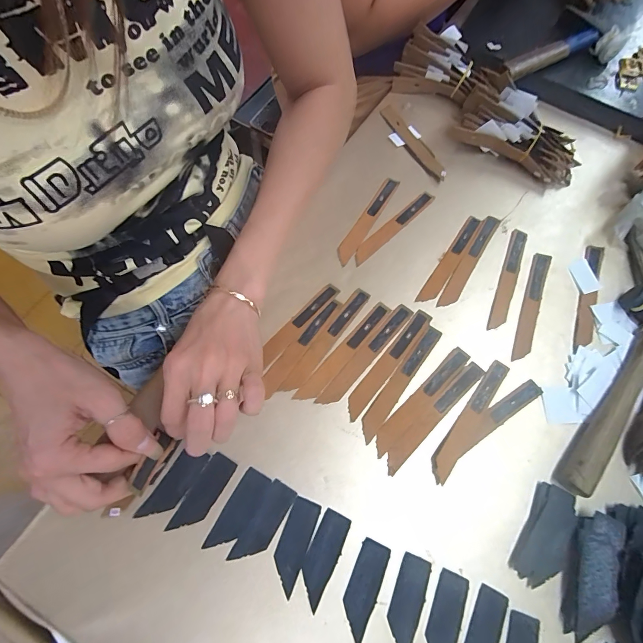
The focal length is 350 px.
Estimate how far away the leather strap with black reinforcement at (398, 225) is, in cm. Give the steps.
Opposite edges: (354, 259), (430, 195)
Physical size ≈ 11.0 cm
Size in the image = √((430 - 354)² + (259 - 195)²) = 99 px
Distance from the camera = focal length × physical size / size in the image = 350 × 11.0 / 99 = 38.9 cm
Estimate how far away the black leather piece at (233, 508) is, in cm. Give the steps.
Opposite edges: (254, 468), (204, 549)
Physical size ≈ 7.6 cm
Size in the image = √((254 - 204)² + (549 - 468)²) = 95 px
Distance from the camera = focal length × physical size / size in the image = 350 × 7.6 / 95 = 28.0 cm
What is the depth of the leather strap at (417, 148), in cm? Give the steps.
Opposite edges: (382, 108), (443, 179)
Physical size ≈ 11.4 cm
Size in the image = √((443 - 382)² + (179 - 108)²) = 94 px
Distance from the camera = focal length × physical size / size in the image = 350 × 11.4 / 94 = 42.4 cm
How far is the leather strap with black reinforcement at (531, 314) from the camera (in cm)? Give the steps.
Opposite edges: (543, 254), (518, 360)
Physical size ≈ 11.1 cm
Size in the image = √((543 - 518)² + (360 - 254)²) = 109 px
Distance from the camera = focal length × physical size / size in the image = 350 × 11.1 / 109 = 35.6 cm
